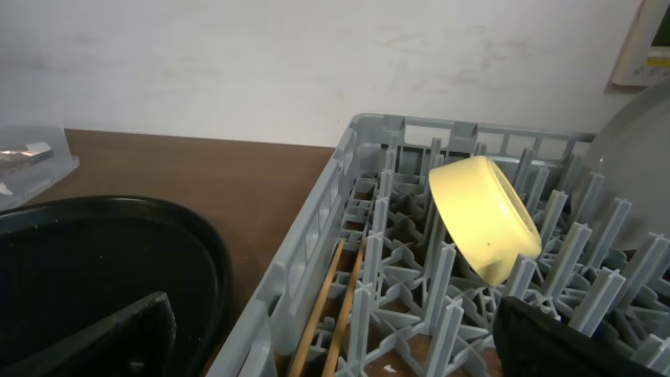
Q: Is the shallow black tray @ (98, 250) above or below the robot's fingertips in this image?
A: above
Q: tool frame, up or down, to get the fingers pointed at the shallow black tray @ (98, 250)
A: down
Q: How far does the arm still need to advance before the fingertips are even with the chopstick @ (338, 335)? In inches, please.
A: 4.6
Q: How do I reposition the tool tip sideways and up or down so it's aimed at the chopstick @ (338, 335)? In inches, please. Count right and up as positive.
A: 0.2, -5.5
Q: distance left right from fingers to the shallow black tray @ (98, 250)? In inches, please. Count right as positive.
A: -10.1
